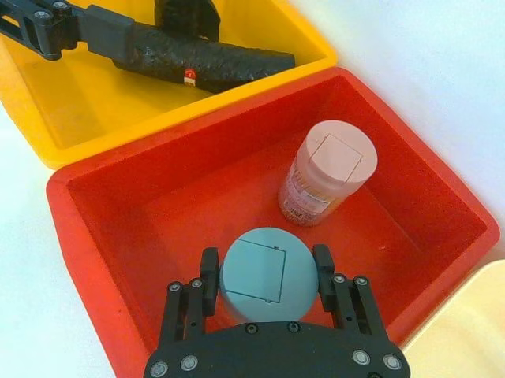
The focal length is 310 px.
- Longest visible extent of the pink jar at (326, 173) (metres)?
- That's around 0.086 metres.
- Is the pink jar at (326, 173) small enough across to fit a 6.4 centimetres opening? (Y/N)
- Y
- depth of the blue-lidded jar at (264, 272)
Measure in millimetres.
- Estimated at 153 millimetres.
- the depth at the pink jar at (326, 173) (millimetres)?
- Around 191 millimetres.
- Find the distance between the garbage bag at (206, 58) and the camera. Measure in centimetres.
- Somewhere near 27.9 centimetres.
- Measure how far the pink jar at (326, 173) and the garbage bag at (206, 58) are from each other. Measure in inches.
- It comes to 6.5 inches.
